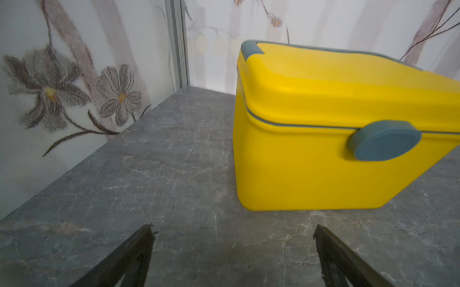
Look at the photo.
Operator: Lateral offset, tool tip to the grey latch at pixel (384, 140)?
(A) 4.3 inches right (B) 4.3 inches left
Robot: (A)
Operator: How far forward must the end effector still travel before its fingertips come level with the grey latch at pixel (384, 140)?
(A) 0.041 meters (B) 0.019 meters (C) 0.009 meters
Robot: (A)
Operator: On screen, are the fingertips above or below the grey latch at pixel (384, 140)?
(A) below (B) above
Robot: (A)
